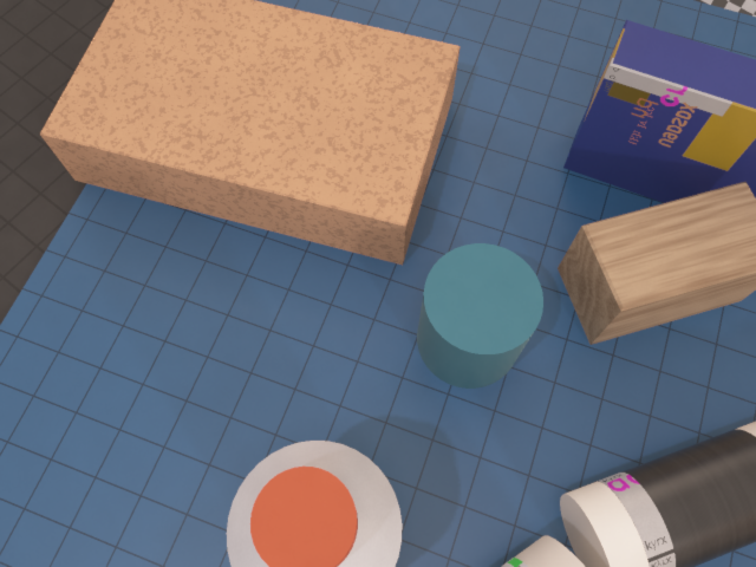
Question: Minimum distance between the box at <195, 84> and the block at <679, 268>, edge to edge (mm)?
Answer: 76 mm

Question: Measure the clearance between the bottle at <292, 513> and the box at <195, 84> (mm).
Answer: 107 mm

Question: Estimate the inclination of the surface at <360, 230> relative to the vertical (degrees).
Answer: 0 degrees

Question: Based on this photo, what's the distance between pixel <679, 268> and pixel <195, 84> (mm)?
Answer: 244 mm

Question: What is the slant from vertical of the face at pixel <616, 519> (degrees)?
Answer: 74 degrees

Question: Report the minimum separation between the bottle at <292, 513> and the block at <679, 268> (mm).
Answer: 124 mm

